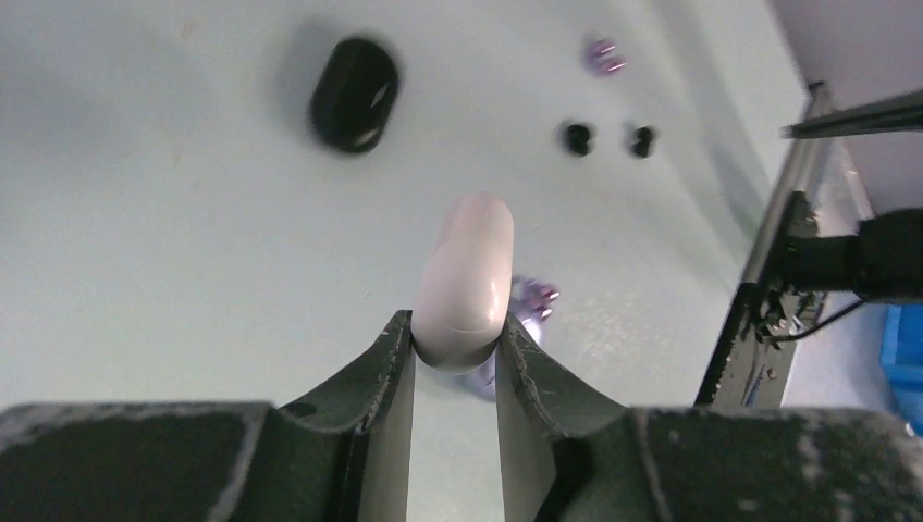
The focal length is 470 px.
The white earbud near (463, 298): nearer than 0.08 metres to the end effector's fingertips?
yes

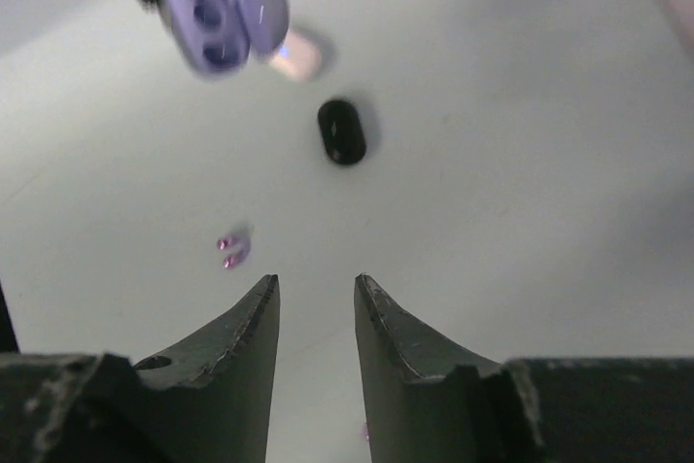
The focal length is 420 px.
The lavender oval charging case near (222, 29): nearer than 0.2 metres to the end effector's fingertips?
yes

